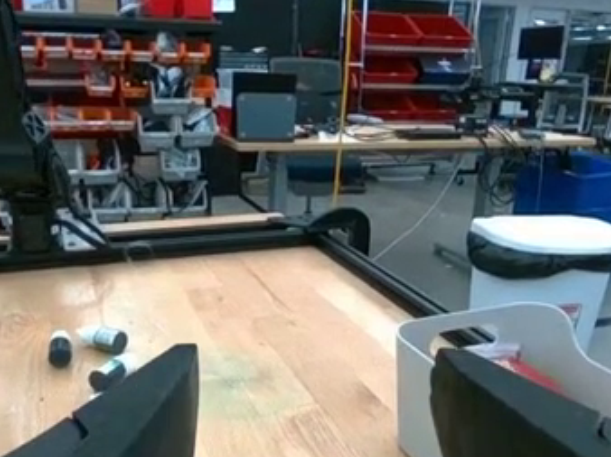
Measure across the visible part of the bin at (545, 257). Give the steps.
Real size ≈ 42.2 cm
Edges: (466, 239), (604, 289)
Size in pixels = √((604 − 466)² + (289 − 239)²) = 147 px
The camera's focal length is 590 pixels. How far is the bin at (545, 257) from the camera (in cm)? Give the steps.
Depth = focal length × real size / size in pixels = 590 × 42.2 / 147 = 169.4 cm
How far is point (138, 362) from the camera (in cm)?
48.9
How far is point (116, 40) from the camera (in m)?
2.087
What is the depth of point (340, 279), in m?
0.681
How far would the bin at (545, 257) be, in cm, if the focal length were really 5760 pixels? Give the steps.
Depth = focal length × real size / size in pixels = 5760 × 42.2 / 147 = 1653.6 cm
